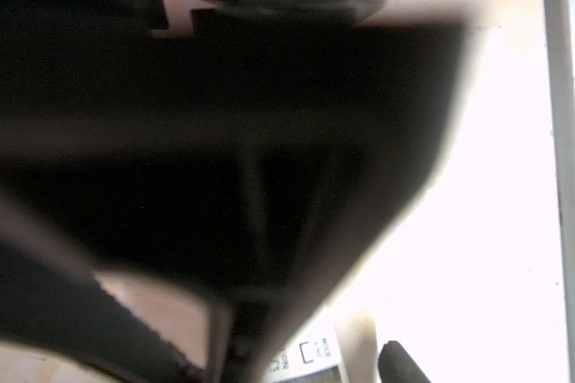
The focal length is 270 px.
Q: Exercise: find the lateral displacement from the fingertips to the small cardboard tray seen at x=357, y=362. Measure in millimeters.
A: right 18 mm
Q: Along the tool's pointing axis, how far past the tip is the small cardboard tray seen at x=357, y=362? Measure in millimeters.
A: approx. 6 mm
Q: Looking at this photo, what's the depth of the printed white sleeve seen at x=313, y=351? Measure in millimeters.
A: approx. 102 mm
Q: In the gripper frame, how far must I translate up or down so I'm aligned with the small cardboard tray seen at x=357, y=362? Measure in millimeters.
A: down 12 mm
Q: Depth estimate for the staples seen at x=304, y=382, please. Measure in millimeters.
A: approx. 101 mm
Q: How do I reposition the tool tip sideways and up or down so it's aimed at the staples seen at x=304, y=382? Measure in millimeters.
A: left 3 mm / down 15 mm
